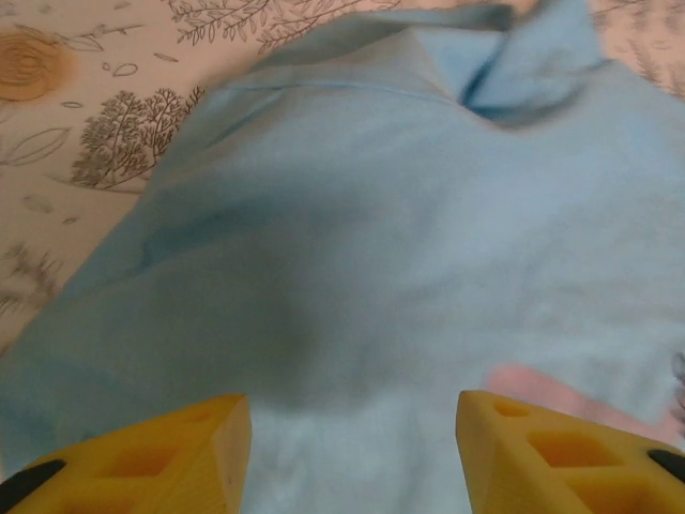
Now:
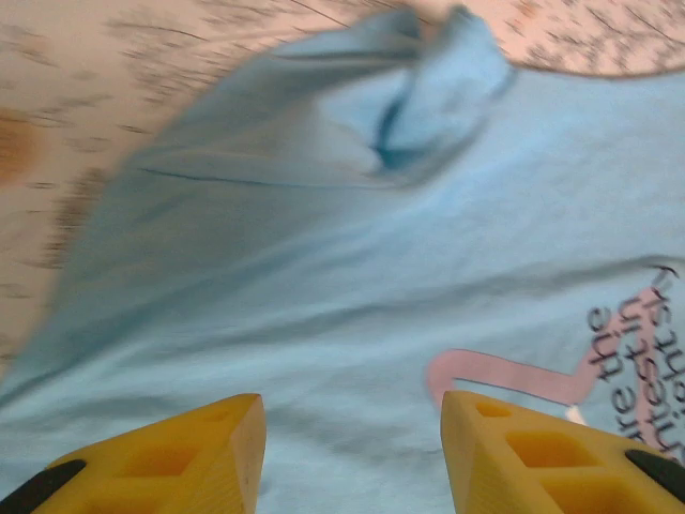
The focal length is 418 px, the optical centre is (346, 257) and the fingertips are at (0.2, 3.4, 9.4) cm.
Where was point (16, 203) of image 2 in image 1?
[47, 123]
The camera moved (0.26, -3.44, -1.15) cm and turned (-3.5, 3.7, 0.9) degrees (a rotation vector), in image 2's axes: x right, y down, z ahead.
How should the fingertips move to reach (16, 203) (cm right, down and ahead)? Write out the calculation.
Match in image 1: (47, 123)
Lens distortion: small
Without the rotation = (47, 123) rotated by (3.5, -3.7, -0.9) degrees = (-6, 92)
Shift in y = 92 − 203 = -111 px
Pixels from centre = 92 − 257 = -165 px
Depth = (focal length × move down − pixels from centre × move ahead) ÷ shift = (418 × (-3.44) − (-165) × (-1.15)) ÷ (-111) = (-1437.92 − 189.75) ÷ (-111) = -1627.67 ÷ (-111) = 14.7 cm
Right of the camera ≈ -11.8 cm
Down from the camera ≈ -1.9 cm
Offset = (right, down, depth) − fingertips = (-11.8, -1.9, 14.7) − (0.2, 3.4, 9.4) = (-12.0, -5.3, 5.3) cm
Would the fingertips close on that exact spot? no
